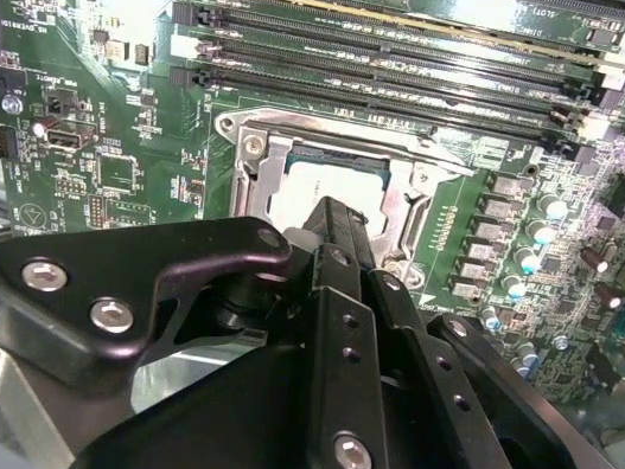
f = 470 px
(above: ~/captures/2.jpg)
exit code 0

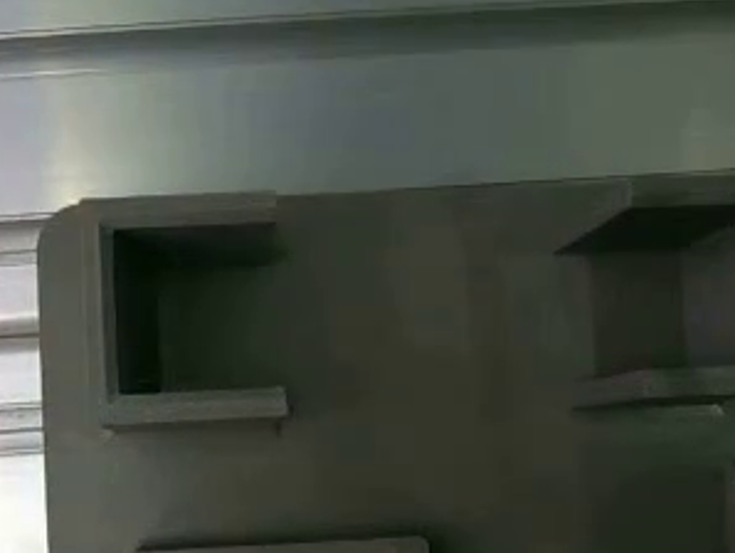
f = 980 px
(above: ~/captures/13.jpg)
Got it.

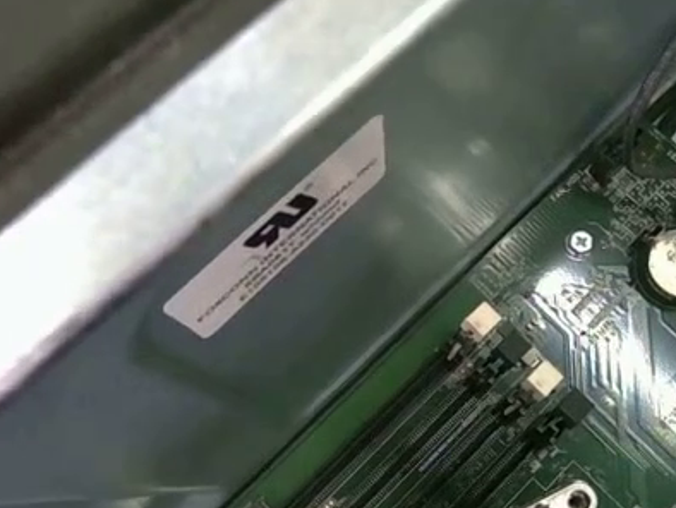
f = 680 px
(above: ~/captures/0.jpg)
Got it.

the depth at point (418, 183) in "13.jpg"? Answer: 21.6 cm
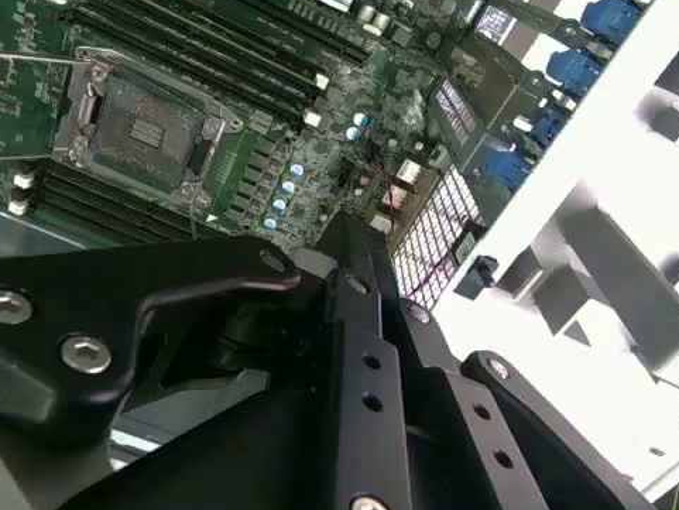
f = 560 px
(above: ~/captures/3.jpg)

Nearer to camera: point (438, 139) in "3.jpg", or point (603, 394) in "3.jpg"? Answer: point (438, 139) in "3.jpg"
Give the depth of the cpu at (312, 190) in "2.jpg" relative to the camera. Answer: 19.6 cm
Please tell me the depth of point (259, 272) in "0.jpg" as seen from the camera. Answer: 8.1 cm
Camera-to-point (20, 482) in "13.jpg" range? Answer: 19.4 cm
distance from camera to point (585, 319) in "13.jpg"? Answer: 21.1 cm
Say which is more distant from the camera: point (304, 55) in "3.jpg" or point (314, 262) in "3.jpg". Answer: point (304, 55) in "3.jpg"
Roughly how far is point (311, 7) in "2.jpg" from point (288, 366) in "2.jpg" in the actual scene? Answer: 13.7 cm
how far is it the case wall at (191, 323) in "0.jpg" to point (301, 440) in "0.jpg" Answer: 10.9 cm
